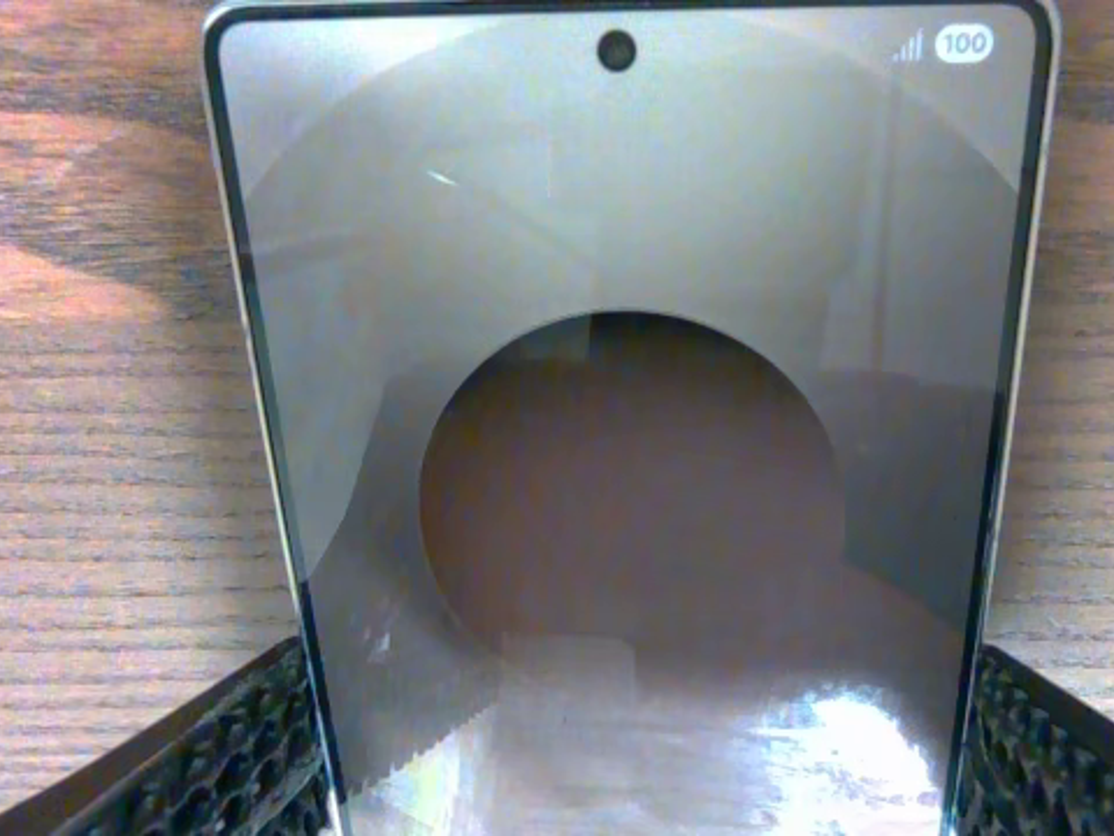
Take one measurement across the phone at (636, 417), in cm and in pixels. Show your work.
Actual span ≈ 8.4 cm
Edge pixels: (263, 419), (1012, 415)
Span in the image = sqrt((1012 - 263)^2 + (419 - 415)^2) = 749 px
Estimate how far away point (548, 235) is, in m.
0.077
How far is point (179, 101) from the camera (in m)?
0.077
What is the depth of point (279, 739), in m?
0.077
